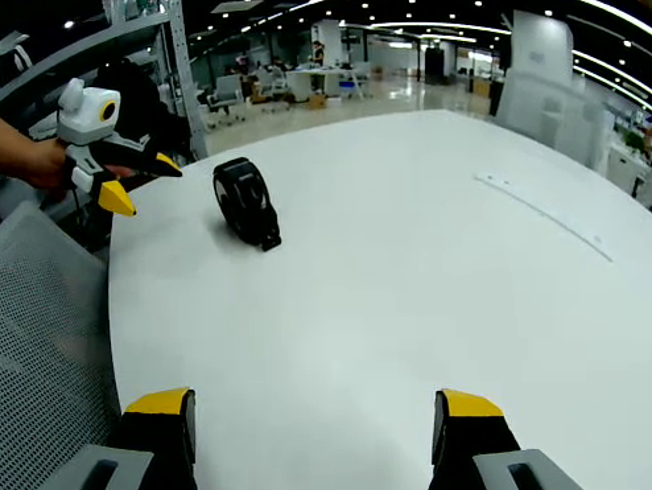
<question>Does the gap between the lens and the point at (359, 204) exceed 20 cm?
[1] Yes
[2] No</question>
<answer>1</answer>
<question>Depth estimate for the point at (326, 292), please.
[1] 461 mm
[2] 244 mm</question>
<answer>2</answer>
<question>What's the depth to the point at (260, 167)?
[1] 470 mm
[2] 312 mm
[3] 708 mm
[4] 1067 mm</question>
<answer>1</answer>
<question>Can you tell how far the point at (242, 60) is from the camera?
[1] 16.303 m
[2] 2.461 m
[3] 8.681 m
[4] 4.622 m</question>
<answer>4</answer>
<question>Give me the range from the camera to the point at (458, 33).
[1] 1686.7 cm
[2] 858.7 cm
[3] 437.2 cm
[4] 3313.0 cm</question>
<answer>3</answer>
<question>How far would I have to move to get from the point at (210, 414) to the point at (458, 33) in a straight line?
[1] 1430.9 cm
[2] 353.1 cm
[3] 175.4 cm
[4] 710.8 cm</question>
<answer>4</answer>
